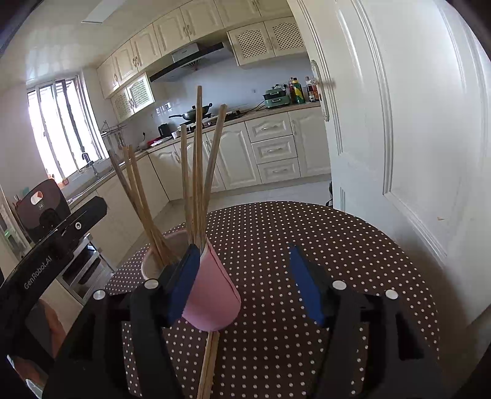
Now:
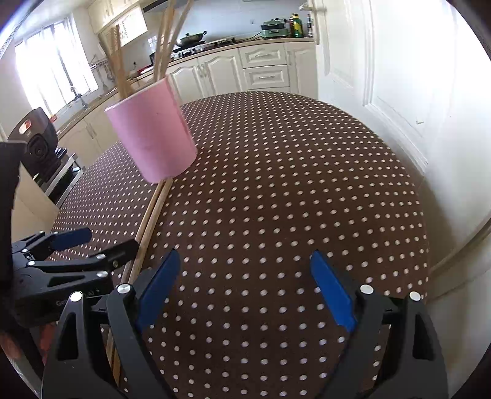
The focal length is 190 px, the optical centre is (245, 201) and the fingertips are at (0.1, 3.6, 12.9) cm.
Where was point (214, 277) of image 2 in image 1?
out of view
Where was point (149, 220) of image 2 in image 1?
[207, 376]
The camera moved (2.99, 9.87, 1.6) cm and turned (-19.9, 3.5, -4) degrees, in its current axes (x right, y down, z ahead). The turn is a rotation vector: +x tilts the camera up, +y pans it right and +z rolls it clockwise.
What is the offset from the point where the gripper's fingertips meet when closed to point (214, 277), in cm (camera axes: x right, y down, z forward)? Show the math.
Same point in image 1: out of view, so can't triangulate
Estimated depth ≈ 12.1 cm
Right of the camera ≈ -2.1 cm
Down from the camera ≈ 5.2 cm
From the fingertips = (right, down, depth) - fingertips = (-2.1, 5.2, 12.1) - (0.1, 3.6, 12.9) = (-2.2, 1.6, -0.8) cm
Would closing now pinch that exact spot? maybe
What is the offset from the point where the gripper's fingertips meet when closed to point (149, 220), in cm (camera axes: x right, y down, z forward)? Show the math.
Same point in image 1: (207, 376)
Lens distortion: too large to triangulate
Estimated depth ≈ 16.1 cm
Right of the camera ≈ -9.1 cm
Down from the camera ≈ 1.8 cm
From the fingertips = (right, down, depth) - fingertips = (-9.1, 1.8, 16.1) - (0.1, 3.6, 12.9) = (-9.2, -1.8, 3.2) cm
Would closing now pinch that exact spot? no
